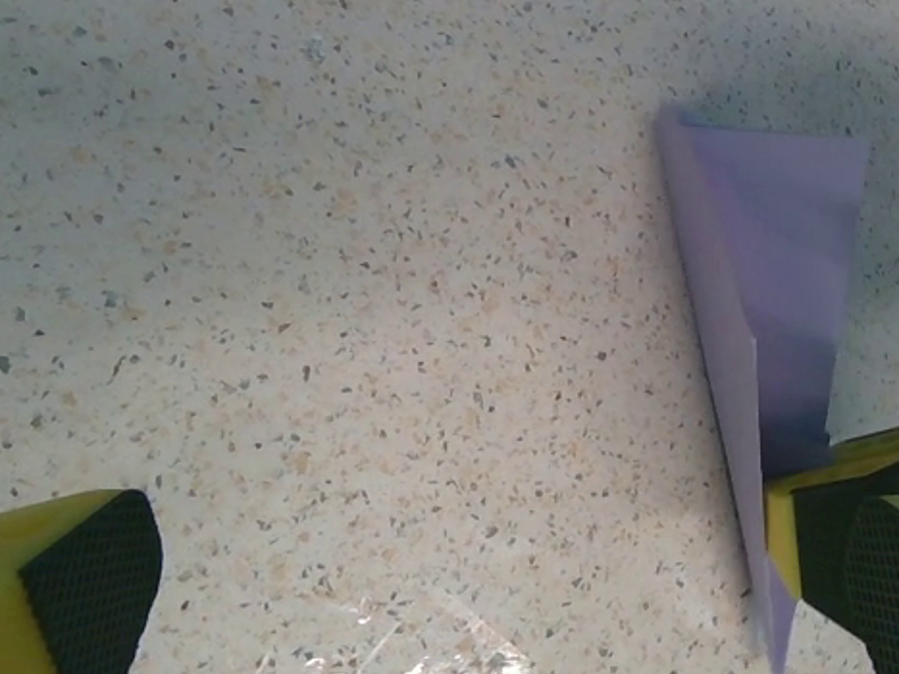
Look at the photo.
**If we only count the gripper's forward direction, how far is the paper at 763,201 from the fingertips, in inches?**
8.8 in

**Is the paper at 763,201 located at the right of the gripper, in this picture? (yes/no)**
Yes

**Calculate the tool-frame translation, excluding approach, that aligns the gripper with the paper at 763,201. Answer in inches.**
4.3 in to the right and 1.9 in down

